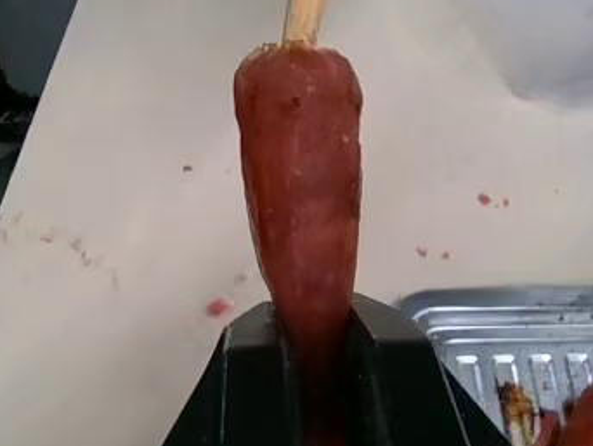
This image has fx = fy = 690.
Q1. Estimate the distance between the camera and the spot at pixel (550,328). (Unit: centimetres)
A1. ~23.2 cm.

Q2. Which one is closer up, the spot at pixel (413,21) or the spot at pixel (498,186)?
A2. The spot at pixel (498,186).

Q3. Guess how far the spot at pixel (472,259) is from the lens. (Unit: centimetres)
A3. ~25.5 cm.

